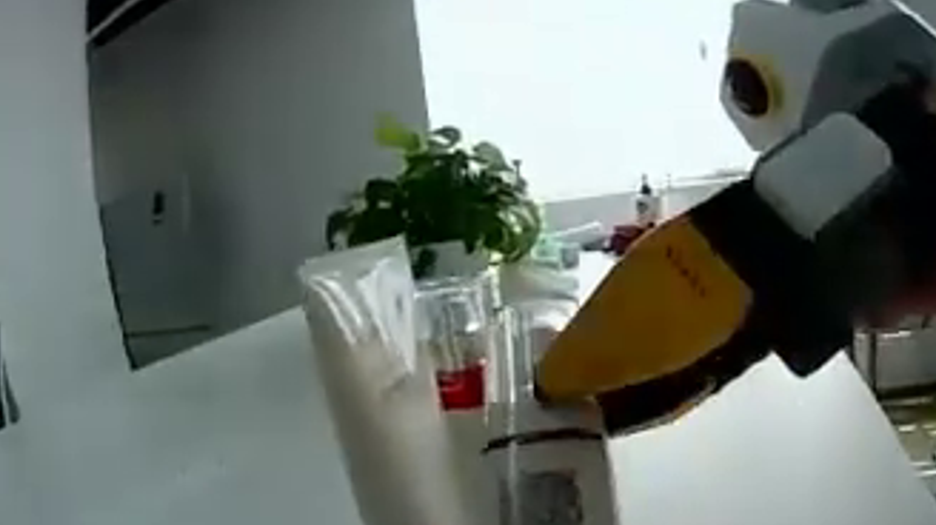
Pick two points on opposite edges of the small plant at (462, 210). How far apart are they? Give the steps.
Actual size: about 32.9 cm
Opposite edges: (370, 180), (538, 236)
Size in pixels = sqrt((538 - 370)^2 + (236 - 180)^2) = 177 px
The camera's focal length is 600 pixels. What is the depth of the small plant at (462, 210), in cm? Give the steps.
Depth = focal length * actual size / size in pixels = 600 * 32.9 / 177 = 111.5 cm
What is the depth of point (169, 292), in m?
3.05
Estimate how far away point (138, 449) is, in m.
0.55
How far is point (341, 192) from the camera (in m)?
2.75
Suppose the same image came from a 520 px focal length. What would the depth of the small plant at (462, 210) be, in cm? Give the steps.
Depth = focal length * actual size / size in pixels = 520 * 32.9 / 177 = 96.7 cm
